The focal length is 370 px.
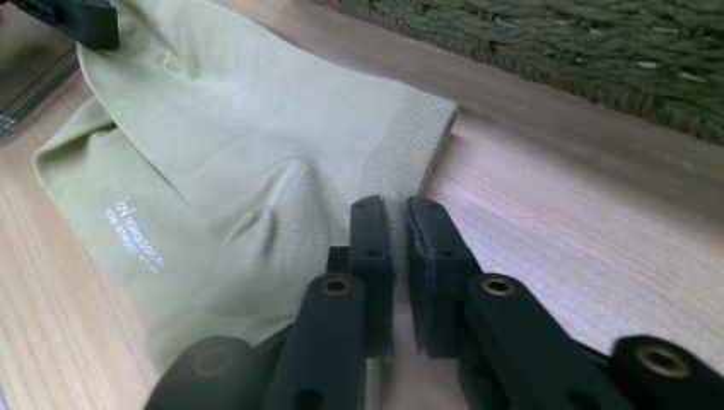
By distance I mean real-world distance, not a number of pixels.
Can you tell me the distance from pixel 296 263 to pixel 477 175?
0.062 meters

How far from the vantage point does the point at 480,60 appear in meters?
0.133

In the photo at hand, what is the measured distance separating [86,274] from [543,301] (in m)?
0.167

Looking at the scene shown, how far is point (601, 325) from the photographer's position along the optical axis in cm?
9.0

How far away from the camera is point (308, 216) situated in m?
0.099

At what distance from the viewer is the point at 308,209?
0.100 metres

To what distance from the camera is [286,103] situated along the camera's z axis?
14.4 centimetres

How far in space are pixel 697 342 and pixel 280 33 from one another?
0.186 meters

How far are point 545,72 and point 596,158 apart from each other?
0.032 metres

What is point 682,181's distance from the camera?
0.322ft

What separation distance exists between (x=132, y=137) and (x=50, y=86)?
0.324ft

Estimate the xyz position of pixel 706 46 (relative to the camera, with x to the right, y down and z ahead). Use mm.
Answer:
(78, -35, 83)

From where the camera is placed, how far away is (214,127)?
152mm

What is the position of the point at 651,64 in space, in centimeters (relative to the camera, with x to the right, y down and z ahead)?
(7.4, -3.6, 9.4)

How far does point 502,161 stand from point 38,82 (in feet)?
0.829

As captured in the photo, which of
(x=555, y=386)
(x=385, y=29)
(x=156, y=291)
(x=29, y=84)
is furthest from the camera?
(x=29, y=84)

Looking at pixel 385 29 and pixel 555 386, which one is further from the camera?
pixel 385 29

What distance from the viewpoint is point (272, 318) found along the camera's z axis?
0.096 metres

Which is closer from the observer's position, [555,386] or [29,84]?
[555,386]

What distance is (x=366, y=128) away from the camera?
0.113m

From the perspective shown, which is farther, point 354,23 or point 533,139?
point 354,23

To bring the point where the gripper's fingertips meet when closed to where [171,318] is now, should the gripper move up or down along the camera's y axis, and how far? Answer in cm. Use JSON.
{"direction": "down", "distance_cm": 2.6}

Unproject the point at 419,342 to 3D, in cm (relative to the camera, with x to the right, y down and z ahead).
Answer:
(1.3, 3.1, 8.1)

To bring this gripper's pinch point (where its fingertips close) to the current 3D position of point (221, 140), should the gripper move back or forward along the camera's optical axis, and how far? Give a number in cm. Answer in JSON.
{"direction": "forward", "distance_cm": 3.2}

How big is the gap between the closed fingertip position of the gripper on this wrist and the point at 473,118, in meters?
0.048

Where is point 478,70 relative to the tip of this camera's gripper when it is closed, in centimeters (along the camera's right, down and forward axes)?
(3.4, -5.4, 2.1)

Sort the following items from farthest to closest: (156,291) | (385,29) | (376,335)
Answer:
(385,29) → (156,291) → (376,335)
